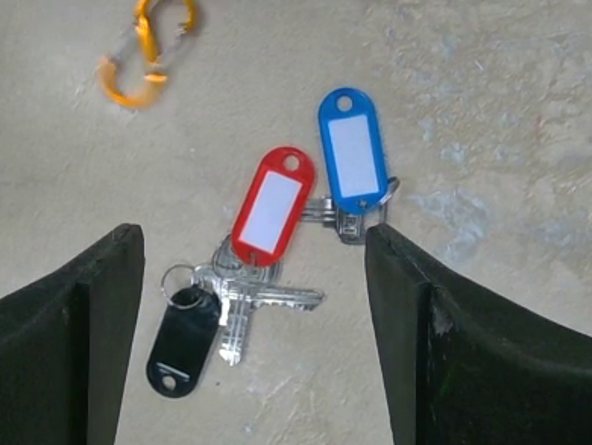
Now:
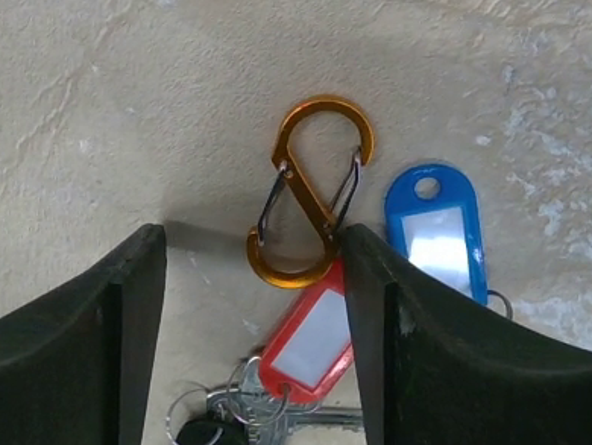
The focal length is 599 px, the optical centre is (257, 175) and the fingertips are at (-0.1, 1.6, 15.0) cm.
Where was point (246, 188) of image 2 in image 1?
[231, 104]
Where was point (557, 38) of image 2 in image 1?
[414, 11]
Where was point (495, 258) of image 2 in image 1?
[393, 159]
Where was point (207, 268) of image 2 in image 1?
[202, 162]
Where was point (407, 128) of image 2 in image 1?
[330, 64]
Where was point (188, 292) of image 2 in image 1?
[188, 181]
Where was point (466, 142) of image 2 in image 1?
[367, 74]
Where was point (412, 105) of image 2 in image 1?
[332, 50]
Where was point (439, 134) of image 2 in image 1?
[350, 69]
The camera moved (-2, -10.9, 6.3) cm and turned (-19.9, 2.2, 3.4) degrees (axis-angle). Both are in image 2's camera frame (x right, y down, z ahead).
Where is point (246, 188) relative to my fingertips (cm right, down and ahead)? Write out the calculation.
In image 1: (231, 104)
Lens distortion: small
Without the rotation = (231, 104) rotated by (19.9, -2.2, -3.4) degrees = (192, -123)
Parallax in y = -123 - 188 = -311 px
Pixels from centre = -123 - 175 = -298 px
Depth = (focal length × move down - pixels from centre × move ahead) / parallax = (599 × (-10.9) - (-298) × 6.3) / (-311) = (-6529.1 - (-1877.4)) / (-311) = -4651.7 / (-311) = 15.0 cm
Right of the camera = (x - centre x) × depth / focal length = (246 - 257) × 15.0 / 599 = -0.3 cm
Down from the camera = (y - centre y) × depth / focal length = (188 - 175) × 15.0 / 599 = 0.3 cm
From the fingertips = (right, down, depth) - fingertips = (-0.3, 0.3, 15.0) - (-0.1, 1.6, 15.0) = (-0.2, -1.3, 0.0) cm
Between the fingers? maybe
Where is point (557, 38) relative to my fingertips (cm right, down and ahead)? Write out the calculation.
In image 1: (414, 11)
Lens distortion: small
Without the rotation = (414, 11) rotated by (19.9, -2.2, -3.4) degrees = (397, -255)
Parallax in y = -255 - 38 = -293 px
Pixels from centre = -255 - 175 = -430 px
Depth = (focal length × move down - pixels from centre × move ahead) / parallax = (599 × (-10.9) - (-430) × 6.3) / (-293) = (-6529.1 - (-2709)) / (-293) = -3820.1 / (-293) = 13.0 cm
Right of the camera = (x - centre x) × depth / focal length = (557 - 257) × 13.0 / 599 = 6.5 cm
Down from the camera = (y - centre y) × depth / focal length = (38 - 175) × 13.0 / 599 = -3.0 cm
From the fingertips = (right, down, depth) - fingertips = (6.5, -3.0, 13.0) - (-0.1, 1.6, 15.0) = (6.6, -4.6, -2.0) cm
Between the fingers? no
